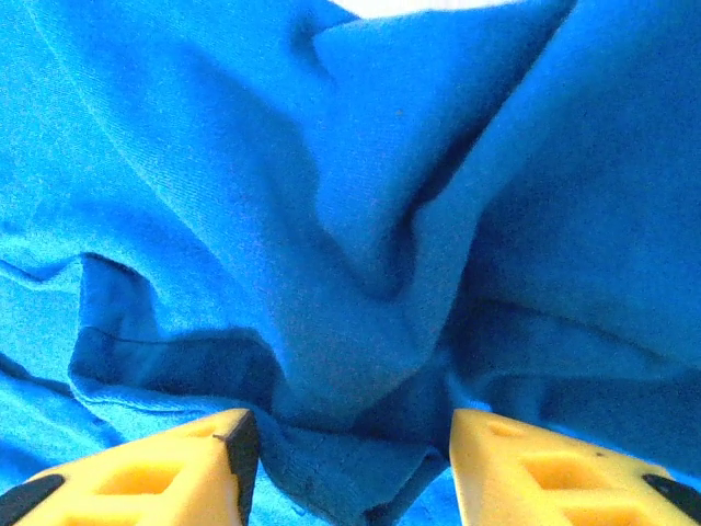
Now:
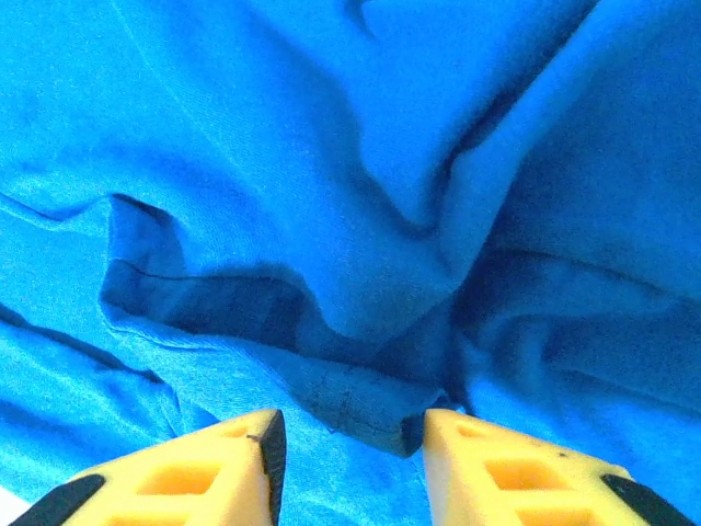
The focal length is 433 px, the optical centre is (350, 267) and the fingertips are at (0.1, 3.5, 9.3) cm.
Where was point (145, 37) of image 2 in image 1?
[91, 97]
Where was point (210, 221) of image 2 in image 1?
[175, 284]
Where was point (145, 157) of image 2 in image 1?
[112, 214]
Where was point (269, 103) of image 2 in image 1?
[215, 162]
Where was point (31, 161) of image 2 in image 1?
[10, 220]
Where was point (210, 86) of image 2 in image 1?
[156, 145]
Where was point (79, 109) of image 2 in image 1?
[50, 165]
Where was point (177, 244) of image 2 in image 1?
[149, 305]
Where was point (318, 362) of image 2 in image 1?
[291, 428]
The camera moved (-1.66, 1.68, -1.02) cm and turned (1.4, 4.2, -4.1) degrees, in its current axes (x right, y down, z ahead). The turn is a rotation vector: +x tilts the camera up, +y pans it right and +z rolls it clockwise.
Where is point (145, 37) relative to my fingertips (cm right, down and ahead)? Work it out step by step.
Match in image 1: (91, 97)
Lens distortion: small
Corrected for the turn = (91, 97) rotated by (-1.4, -4.2, 4.1) degrees = (62, 82)
Disparity in x = 62 - 145 = -83 px
Pixels from centre = 62 - 350 = -288 px
Depth = (focal length × move right - pixels from centre × move ahead) / disparity = (433 × (-1.66) - (-288) × (-1.02)) / (-83) = (-718.78 - 293.76) / (-83) = -1012.54 / (-83) = 12.2 cm
Right of the camera ≈ -5.9 cm
Down from the camera ≈ -6.6 cm
Offset = (right, down, depth) - fingertips = (-5.9, -6.6, 12.2) - (0.1, 3.5, 9.3) = (-6.0, -10.1, 2.9) cm
Between the fingers? no
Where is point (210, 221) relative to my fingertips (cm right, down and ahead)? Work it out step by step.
Match in image 1: (175, 284)
Lens distortion: small
Corrected for the turn = (175, 284) rotated by (-1.4, -4.2, 4.1) degrees = (136, 281)
Disparity in x = 136 - 210 = -74 px
Pixels from centre = 136 - 350 = -214 px
Depth = (focal length × move right - pixels from centre × move ahead) / disparity = (433 × (-1.66) - (-214) × (-1.02)) / (-74) = (-718.78 - 218.28) / (-74) = -937.06 / (-74) = 12.7 cm
Right of the camera = (x - centre x) × depth / focal length = (210 - 350) × 12.7 / 433 = -4.1 cm
Down from the camera = (y - centre y) × depth / focal length = (221 - 267) × 12.7 / 433 = -1.3 cm
Offset = (right, down, depth) - fingertips = (-4.1, -1.3, 12.7) - (0.1, 3.5, 9.3) = (-4.2, -4.8, 3.4) cm
Between the fingers? no
